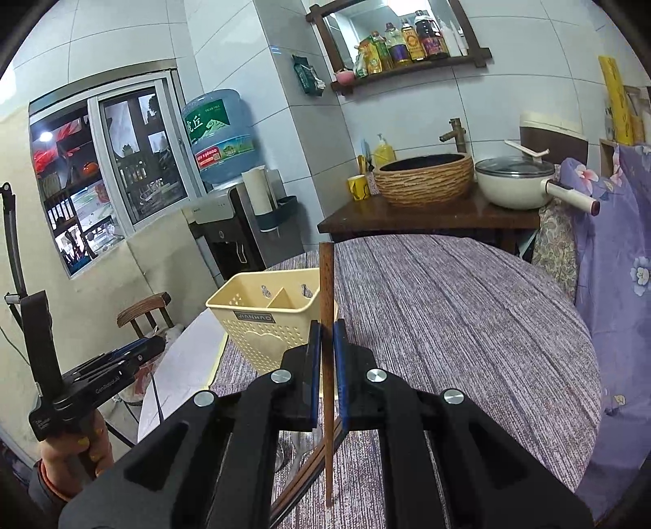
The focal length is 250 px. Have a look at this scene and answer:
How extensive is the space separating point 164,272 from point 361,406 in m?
1.101

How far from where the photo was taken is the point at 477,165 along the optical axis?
636 mm

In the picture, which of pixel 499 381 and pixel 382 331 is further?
pixel 382 331

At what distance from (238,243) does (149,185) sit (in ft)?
1.774

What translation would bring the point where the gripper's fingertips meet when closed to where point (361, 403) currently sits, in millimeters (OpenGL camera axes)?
(10, -6, 62)

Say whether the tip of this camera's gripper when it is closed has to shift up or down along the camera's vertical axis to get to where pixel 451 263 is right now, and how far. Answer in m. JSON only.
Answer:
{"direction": "up", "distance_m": 0.036}

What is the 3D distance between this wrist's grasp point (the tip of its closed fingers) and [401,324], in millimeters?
270

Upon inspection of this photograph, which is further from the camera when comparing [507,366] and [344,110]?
[344,110]

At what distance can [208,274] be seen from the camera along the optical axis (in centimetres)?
109.9

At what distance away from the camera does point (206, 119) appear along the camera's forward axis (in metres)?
0.754

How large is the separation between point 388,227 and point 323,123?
1.871ft

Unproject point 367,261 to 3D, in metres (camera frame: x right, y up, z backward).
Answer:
(0.097, 0.004, -0.574)

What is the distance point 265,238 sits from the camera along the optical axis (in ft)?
3.153

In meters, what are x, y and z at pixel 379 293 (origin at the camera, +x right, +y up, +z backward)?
(0.098, -0.056, -0.452)

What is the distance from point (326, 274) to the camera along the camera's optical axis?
11.2 centimetres

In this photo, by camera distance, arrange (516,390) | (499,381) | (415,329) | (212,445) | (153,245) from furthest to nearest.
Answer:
(153,245) > (415,329) > (499,381) > (516,390) > (212,445)

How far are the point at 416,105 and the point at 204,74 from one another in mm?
1057

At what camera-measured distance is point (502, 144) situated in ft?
2.579

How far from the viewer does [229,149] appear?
83.4 centimetres

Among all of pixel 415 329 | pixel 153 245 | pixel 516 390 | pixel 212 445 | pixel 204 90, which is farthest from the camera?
pixel 204 90

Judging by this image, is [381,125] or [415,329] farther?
[381,125]

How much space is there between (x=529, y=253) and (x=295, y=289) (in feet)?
2.328

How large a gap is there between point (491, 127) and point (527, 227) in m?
0.546

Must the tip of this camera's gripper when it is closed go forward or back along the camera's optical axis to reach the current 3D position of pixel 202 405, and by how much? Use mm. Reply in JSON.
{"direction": "back", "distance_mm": 72}

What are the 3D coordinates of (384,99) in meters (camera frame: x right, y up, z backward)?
(0.275, 0.761, -0.962)

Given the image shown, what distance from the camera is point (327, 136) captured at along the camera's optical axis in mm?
1012

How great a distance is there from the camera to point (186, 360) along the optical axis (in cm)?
41.8
